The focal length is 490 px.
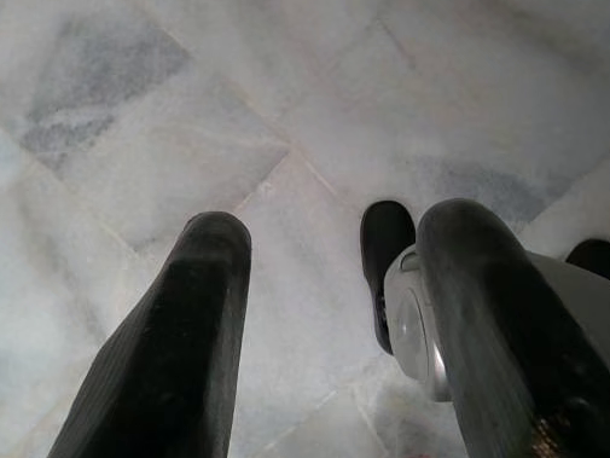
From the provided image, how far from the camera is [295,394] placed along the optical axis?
2.170ft

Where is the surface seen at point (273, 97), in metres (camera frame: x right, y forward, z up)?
(-0.041, 0.630, 0.171)

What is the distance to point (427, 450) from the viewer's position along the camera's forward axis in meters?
0.654

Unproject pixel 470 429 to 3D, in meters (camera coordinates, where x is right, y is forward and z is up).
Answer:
(0.027, 0.082, -0.033)

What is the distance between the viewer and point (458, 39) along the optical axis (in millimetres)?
621

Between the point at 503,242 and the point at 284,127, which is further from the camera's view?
the point at 284,127

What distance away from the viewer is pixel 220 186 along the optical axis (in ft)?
2.117

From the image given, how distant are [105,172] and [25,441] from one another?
15.67 inches

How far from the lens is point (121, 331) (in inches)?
2.61

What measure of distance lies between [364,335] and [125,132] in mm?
414

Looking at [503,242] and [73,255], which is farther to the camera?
[73,255]

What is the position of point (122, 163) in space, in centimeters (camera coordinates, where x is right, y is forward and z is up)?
(-24.4, 65.3, 8.8)

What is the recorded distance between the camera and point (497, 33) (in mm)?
621

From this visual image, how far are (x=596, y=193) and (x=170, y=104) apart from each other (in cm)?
55.7

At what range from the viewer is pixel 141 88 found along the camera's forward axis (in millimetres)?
642

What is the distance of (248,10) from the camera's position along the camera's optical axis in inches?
24.64

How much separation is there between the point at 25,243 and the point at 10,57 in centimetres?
25.4

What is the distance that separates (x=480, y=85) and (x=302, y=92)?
0.227 meters

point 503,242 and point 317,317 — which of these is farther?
point 317,317

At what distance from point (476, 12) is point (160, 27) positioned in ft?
1.347

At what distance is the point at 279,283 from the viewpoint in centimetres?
65.1
